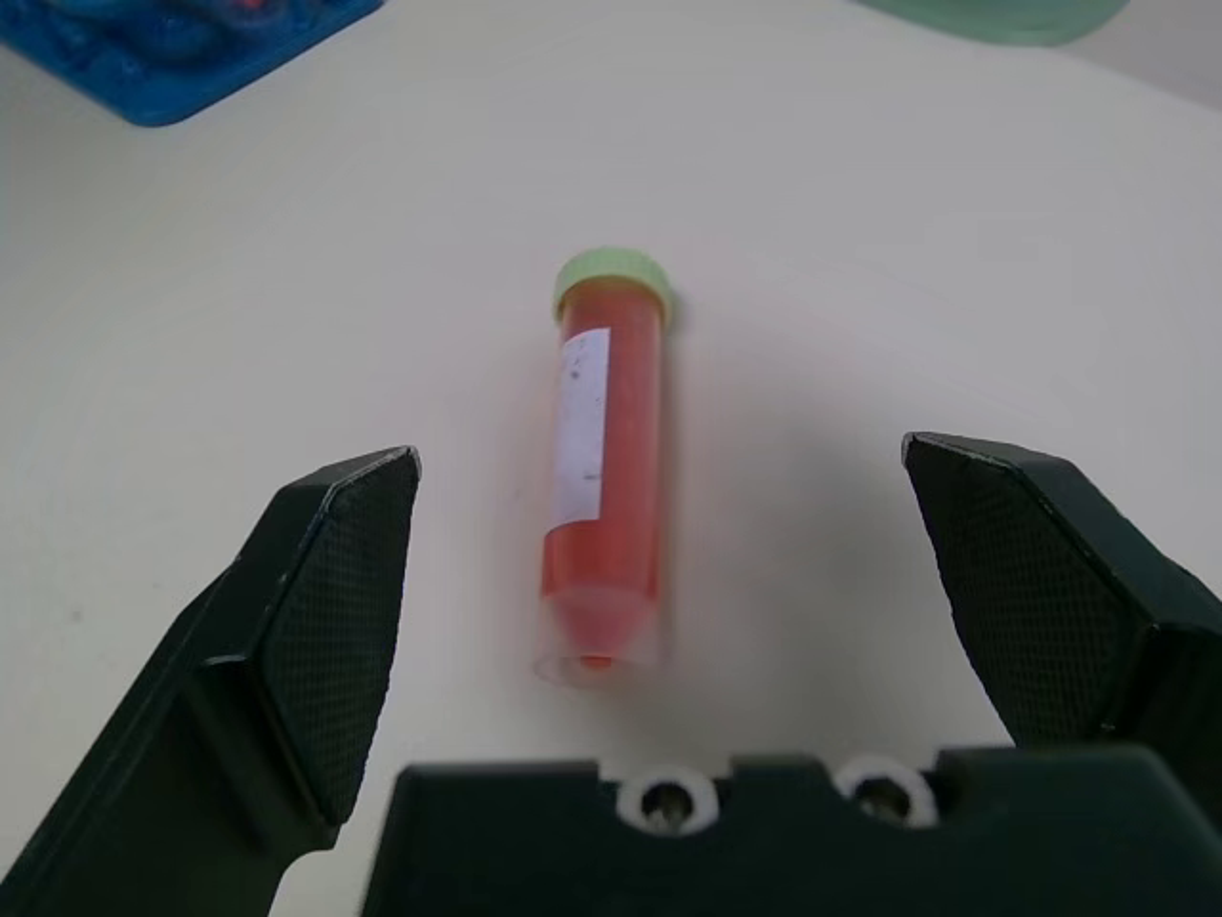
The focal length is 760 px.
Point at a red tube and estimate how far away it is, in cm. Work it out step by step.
Location: (611, 440)
Opposite edges: (554, 457), (659, 461)
Size in pixels = √((659 - 554)² + (461 - 457)²) = 105 px
Real size ≈ 2.4 cm
Distance from the camera = focal length · real size / size in pixels = 760 · 2.4 / 105 = 17.4 cm
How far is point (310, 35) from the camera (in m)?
0.301
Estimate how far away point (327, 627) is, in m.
0.071
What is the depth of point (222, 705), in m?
0.060
